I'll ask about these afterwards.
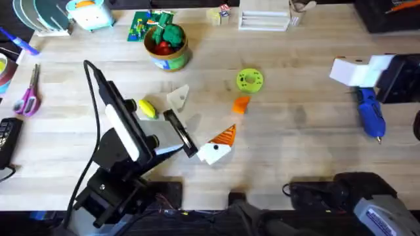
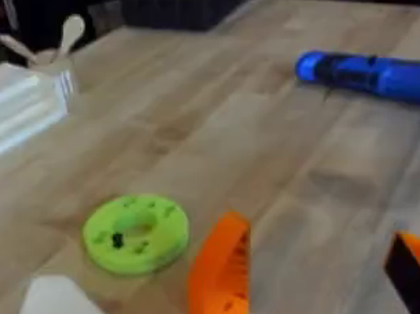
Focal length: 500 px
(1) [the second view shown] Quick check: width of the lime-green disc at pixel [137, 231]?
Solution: 91 millimeters
